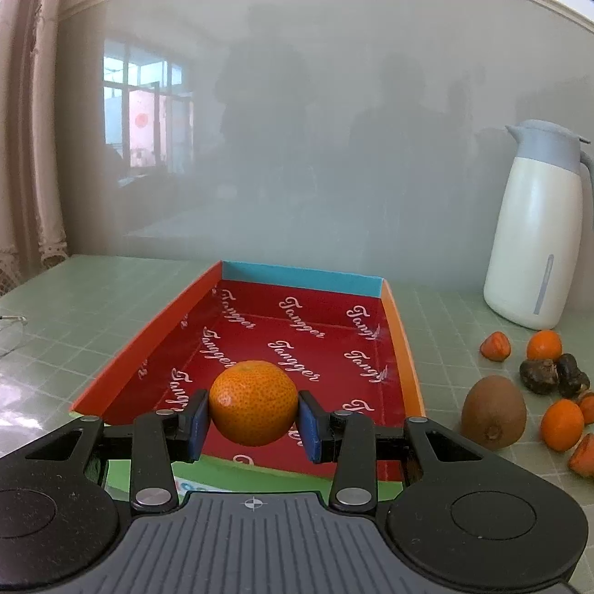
### Measuring horizontal pixel position from the image's left edge, is the white thermos jug farther from that edge than the mandarin at pixel 252,399?
yes

### Which way could the mandarin at pixel 252,399 slide in the image and risk hitting the brown kiwi, left or right?
right

### Switching sharp focus from the mandarin at pixel 252,399 to the white thermos jug, should the focus distance move farther or nearer?
farther

### If fog creeps into the image from the bottom edge, which of the mandarin at pixel 252,399 or the white thermos jug is swallowed first?
the mandarin

### If I push the white thermos jug from its left side, will it move toward the centre or away from the centre of the photo?
away from the centre

### To make the centring error on the brown kiwi worse, should the camera be rotated right or left?
left

